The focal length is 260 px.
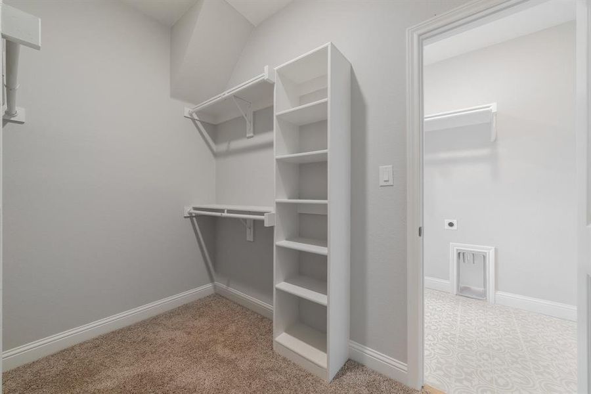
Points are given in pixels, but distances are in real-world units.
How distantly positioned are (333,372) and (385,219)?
3.12 feet

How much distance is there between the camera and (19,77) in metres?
1.64

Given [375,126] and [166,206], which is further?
[166,206]

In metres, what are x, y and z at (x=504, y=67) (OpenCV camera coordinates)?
(1.96, -1.21, 2.45)

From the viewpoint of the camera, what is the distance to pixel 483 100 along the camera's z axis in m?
2.56

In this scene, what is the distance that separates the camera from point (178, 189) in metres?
2.42

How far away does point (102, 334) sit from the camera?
6.41 ft

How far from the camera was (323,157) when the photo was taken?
170 cm

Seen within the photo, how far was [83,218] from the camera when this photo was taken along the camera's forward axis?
189cm

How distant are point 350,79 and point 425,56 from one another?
5.47ft

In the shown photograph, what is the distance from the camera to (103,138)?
6.50ft

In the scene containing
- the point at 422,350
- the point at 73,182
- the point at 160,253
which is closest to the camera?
the point at 422,350

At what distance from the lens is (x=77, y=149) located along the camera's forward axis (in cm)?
187

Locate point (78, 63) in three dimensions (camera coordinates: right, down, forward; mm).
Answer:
(-1545, -952, 1863)

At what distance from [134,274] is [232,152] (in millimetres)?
1338

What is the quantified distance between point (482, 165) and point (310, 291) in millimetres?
2182

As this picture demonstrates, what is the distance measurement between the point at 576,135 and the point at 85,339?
3.03m

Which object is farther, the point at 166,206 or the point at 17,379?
the point at 166,206

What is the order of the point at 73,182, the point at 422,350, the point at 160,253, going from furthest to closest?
the point at 160,253 → the point at 73,182 → the point at 422,350

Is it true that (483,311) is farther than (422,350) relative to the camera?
Yes

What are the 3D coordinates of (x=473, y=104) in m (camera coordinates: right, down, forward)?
(1.78, -0.92, 2.62)

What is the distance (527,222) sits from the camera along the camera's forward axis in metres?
2.38

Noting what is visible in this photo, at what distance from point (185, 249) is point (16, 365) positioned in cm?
122
